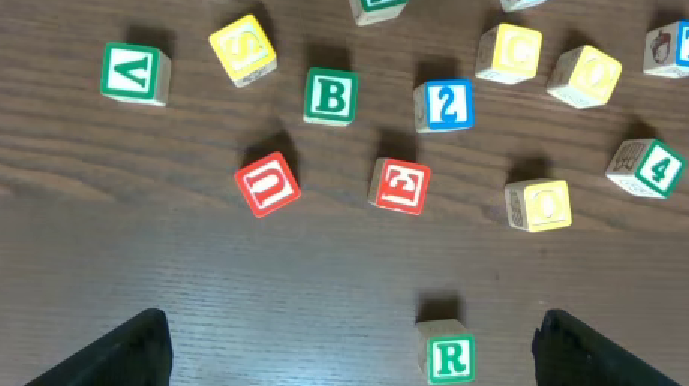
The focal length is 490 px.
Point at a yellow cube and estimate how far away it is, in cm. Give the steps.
Location: (241, 45)
Edge pixels: (231, 25), (258, 77)
Apparent span = sqrt((258 - 231)^2 + (77 - 25)^2) = 59 px
Physical span: about 3.3 cm
Depth = focal length * physical span / apparent span = 490 * 3.3 / 59 = 27.4 cm
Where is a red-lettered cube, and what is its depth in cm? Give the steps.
Location: (264, 180)
Edge pixels: (256, 161), (280, 208)
Apparent span = sqrt((280 - 256)^2 + (208 - 161)^2) = 53 px
Physical span: about 3.1 cm
Depth = focal length * physical span / apparent span = 490 * 3.1 / 53 = 28.7 cm
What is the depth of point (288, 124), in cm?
31.8
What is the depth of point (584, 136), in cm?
34.5
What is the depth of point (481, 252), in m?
0.336
